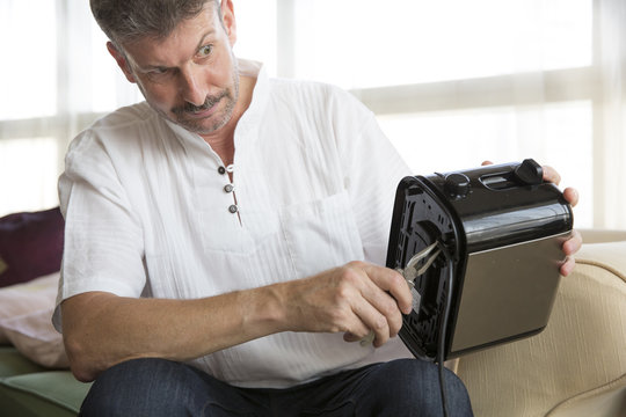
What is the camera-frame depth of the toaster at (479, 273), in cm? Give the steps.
Opposite edges: (480, 167), (479, 349)
Real size parallel to the image plane ≈ 24.7 cm
Size in pixels = √((480 - 479)² + (349 - 167)²) = 182 px
Focal length ≈ 610 px
Distance from the camera = focal length · real size / size in pixels = 610 · 24.7 / 182 = 82.8 cm
